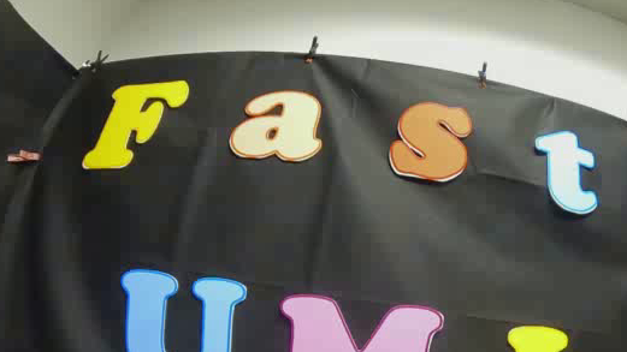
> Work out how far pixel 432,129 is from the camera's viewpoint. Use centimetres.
103.3
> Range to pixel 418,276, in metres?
0.831
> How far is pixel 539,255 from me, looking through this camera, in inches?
32.6
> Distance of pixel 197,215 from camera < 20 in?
no
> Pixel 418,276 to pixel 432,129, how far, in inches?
18.3
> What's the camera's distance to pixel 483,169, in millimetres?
959
